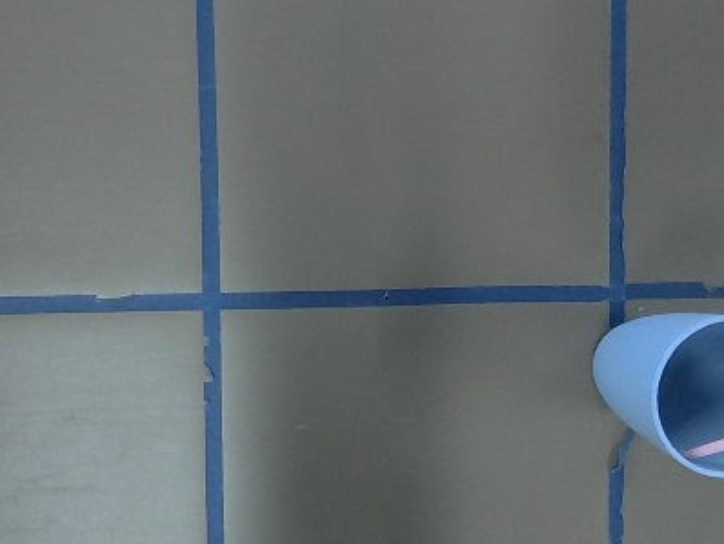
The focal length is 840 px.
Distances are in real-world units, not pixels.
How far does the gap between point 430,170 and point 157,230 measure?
6.31 inches

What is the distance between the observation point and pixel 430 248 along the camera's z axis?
19.47 inches

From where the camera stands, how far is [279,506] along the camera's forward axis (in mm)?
487

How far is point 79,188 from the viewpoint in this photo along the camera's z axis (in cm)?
47.3

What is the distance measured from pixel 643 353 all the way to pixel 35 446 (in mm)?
335

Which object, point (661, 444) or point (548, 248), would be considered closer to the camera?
point (661, 444)

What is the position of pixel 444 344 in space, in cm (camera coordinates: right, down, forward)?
(4.9, 4.3, 49.6)

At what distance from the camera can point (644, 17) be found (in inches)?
19.94

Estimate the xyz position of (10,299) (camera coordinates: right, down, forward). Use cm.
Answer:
(-19.7, 1.5, 46.9)

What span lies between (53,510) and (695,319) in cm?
36.4

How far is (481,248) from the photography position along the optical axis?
498 millimetres

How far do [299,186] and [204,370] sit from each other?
4.67 inches

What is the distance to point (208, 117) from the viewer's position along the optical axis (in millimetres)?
480

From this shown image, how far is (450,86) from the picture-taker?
495 millimetres

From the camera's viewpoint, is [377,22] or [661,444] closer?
[661,444]

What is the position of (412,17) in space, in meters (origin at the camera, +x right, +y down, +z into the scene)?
(0.029, -0.146, 0.492)

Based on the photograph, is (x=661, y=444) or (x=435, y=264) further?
(x=435, y=264)

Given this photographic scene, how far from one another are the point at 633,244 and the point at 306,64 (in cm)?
22.0

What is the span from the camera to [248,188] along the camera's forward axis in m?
0.48

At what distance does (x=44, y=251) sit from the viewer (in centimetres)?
47.2

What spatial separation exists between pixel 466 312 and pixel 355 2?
0.19 metres
